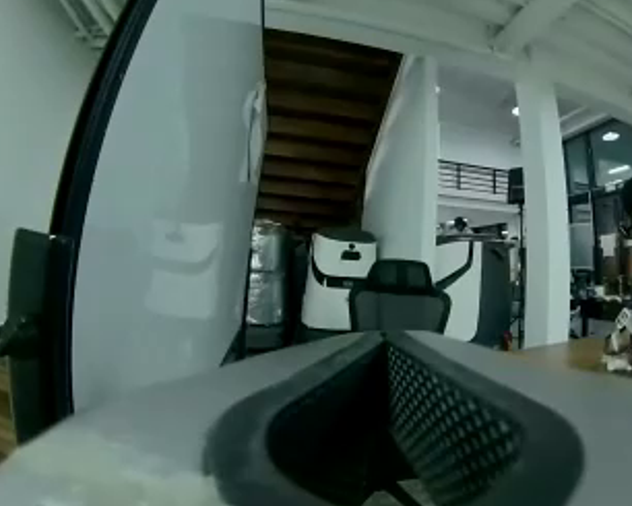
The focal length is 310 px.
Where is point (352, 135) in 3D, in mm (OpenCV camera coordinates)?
(342, -1152, 2904)

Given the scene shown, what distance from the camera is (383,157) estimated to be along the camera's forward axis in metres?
2.87

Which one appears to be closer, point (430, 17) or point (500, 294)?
point (430, 17)

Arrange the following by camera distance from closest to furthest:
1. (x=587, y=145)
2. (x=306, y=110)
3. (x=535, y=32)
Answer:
(x=535, y=32) → (x=306, y=110) → (x=587, y=145)

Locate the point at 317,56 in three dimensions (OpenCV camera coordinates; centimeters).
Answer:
(-3.4, -159.8, 223.5)

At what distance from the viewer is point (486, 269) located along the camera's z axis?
2.29 meters

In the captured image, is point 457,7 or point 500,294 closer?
point 457,7

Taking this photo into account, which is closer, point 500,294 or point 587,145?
point 500,294

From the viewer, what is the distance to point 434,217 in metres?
1.99

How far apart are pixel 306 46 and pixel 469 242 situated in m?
2.06

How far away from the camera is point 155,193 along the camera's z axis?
347 mm

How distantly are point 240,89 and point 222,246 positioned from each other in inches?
16.02

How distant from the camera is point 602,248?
5.93 metres

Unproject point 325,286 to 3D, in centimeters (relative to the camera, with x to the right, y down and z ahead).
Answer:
(7.4, 27.5, 264.6)

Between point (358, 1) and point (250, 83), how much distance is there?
1553mm

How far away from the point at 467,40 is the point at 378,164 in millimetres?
1502

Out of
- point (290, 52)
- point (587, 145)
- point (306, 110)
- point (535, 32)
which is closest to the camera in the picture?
point (535, 32)

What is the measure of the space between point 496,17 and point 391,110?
1.25m

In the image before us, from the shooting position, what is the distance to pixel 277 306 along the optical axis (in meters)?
2.69

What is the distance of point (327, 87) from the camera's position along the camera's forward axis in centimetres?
248.7

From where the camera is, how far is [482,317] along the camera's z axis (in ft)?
7.45

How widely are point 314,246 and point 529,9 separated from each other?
2542 mm

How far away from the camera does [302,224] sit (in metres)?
3.58
